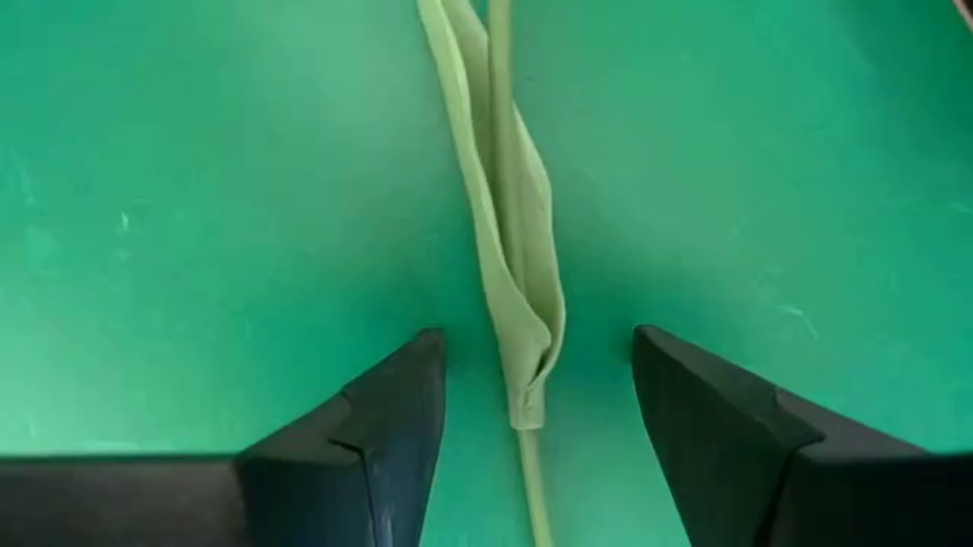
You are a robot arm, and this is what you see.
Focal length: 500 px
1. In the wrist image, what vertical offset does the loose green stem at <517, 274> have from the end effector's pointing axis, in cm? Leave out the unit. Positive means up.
1.8
